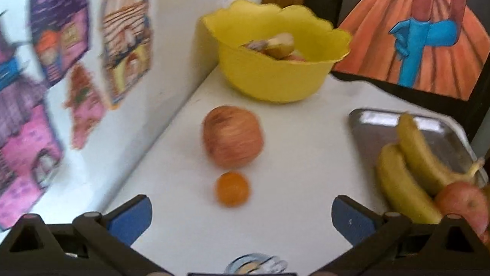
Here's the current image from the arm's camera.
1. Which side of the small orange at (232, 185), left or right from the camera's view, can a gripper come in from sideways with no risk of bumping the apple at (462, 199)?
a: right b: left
b
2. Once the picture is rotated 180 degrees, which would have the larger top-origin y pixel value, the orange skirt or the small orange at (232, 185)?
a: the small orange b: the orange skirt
b
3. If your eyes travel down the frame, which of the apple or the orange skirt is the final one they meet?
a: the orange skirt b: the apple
b
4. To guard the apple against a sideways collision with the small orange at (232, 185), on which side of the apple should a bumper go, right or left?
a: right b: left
b
